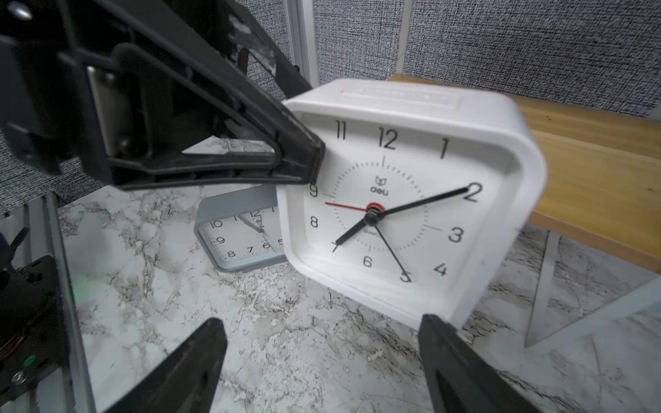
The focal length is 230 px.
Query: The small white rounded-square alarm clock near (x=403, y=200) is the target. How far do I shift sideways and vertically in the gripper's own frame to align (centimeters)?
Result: It's 3.2 centimeters to the right and 4.6 centimeters up in the gripper's frame.
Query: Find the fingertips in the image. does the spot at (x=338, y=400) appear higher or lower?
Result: In the image, the spot at (x=338, y=400) appears lower than the fingertips.
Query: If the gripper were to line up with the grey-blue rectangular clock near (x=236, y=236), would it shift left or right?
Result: The grey-blue rectangular clock near (x=236, y=236)? left.
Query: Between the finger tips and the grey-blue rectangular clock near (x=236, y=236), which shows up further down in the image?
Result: In the image, the finger tips appear further down.
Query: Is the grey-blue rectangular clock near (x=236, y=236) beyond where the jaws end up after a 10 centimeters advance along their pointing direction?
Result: Yes.
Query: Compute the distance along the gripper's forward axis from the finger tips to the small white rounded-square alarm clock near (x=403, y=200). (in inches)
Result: Roughly 0.8 inches.
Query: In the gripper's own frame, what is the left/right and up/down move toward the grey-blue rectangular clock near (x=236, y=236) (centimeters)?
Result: The in-plane displacement from the gripper axis to the grey-blue rectangular clock near (x=236, y=236) amounts to 12.0 centimeters to the left and 9.5 centimeters down.
